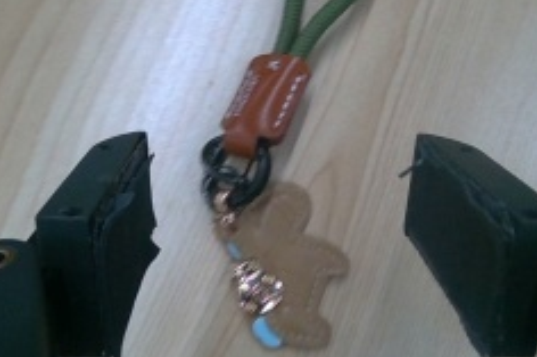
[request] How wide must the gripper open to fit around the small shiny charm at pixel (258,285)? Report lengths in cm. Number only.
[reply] 2.0
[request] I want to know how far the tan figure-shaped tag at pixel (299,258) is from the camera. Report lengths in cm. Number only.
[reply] 17.5
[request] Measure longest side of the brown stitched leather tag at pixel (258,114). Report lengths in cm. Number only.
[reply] 4.0
